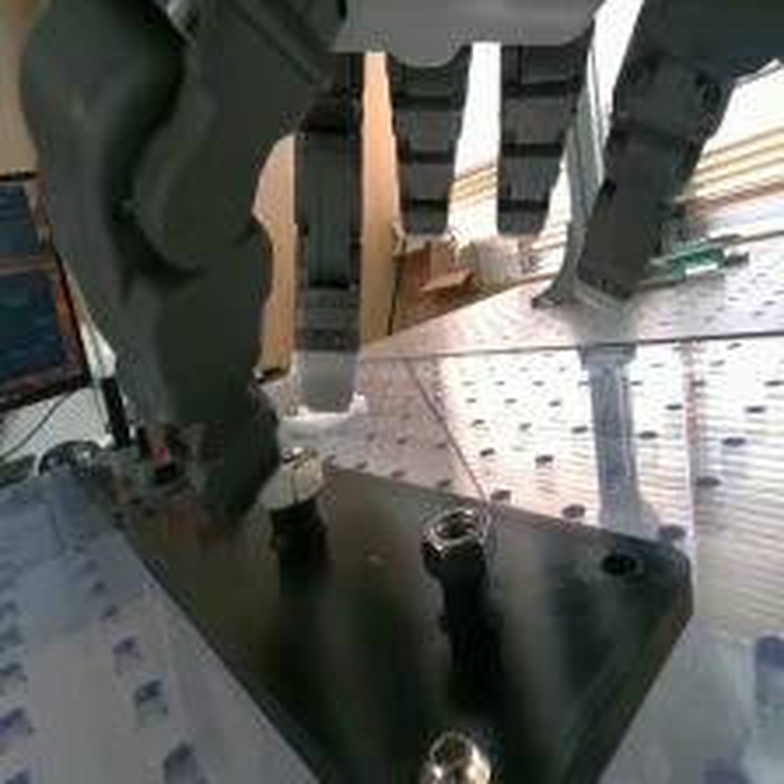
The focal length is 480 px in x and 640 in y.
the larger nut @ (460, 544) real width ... 1.3 centimeters
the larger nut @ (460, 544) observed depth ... 8.3 centimeters
